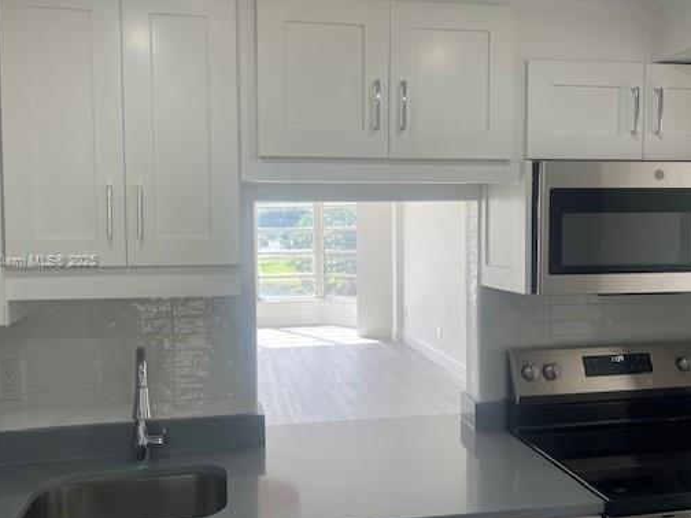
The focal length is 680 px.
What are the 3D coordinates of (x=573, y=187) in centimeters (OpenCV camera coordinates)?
(64, -20, 192)

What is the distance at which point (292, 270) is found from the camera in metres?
6.89

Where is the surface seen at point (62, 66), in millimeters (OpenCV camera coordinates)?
(-715, -486, 1726)

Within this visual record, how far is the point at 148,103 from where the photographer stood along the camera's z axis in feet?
5.79

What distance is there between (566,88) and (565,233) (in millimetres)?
439

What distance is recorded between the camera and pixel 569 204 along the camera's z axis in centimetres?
192

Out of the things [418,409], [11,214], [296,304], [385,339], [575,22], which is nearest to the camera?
[11,214]

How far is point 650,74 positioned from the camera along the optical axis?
204cm

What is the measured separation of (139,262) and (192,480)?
0.66 meters

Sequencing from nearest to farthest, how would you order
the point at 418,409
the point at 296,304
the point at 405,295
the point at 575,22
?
the point at 575,22
the point at 418,409
the point at 405,295
the point at 296,304

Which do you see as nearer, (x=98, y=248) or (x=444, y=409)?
(x=98, y=248)

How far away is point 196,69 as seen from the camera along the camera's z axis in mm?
1784

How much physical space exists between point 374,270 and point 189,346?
3110 mm

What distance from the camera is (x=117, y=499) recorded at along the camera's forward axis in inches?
76.0

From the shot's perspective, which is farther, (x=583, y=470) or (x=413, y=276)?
(x=413, y=276)

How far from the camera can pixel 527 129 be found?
78.3 inches

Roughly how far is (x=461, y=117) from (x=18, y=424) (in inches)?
61.9

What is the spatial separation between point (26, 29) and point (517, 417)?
1814 millimetres

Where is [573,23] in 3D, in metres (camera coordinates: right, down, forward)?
(0.68, -0.70, 2.05)

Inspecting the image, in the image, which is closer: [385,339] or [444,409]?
[444,409]

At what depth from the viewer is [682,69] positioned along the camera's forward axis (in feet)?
6.74

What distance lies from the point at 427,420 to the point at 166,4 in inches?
61.8

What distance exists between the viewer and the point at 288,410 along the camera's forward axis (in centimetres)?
264
